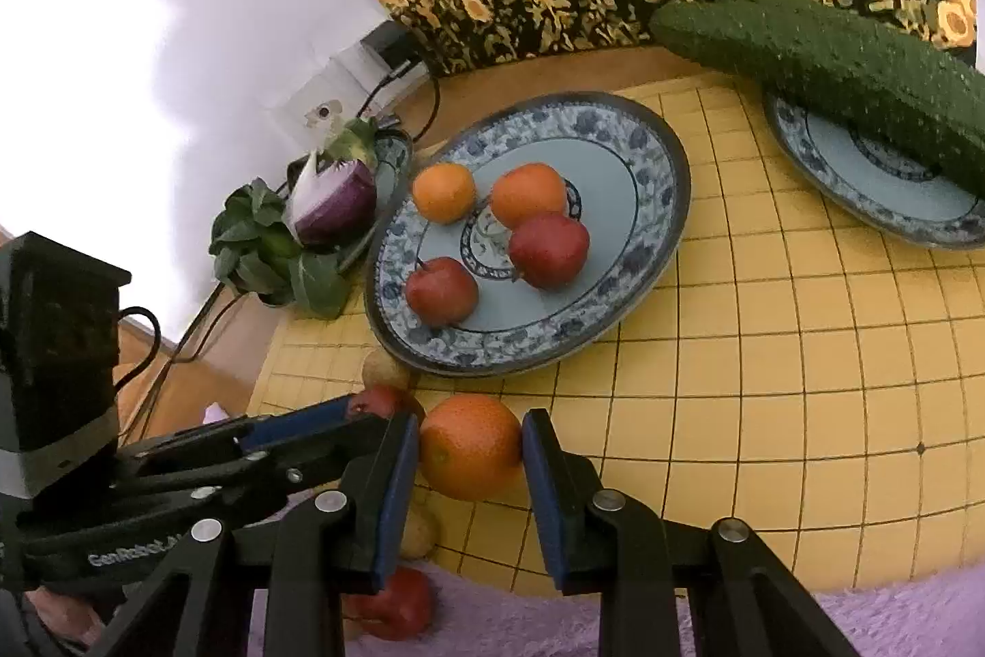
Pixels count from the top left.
The real width of the red apple-like fruit at column 439, row 290 is roughly 3 cm.
As the crow flies, the small plate at column 621, row 162 to the red apple at column 401, row 611 is 21 cm.
